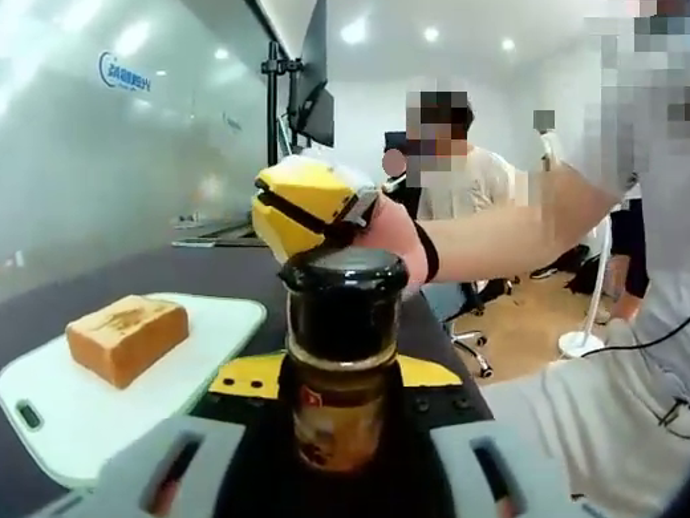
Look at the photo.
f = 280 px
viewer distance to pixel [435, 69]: 92.3 inches.
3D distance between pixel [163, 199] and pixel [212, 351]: 31.7 inches.
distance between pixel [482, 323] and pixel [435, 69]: 97.9 inches.
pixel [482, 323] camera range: 71.0 inches.
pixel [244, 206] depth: 57.4 inches.
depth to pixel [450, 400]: 3.0 inches.
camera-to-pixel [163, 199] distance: 31.1 inches.
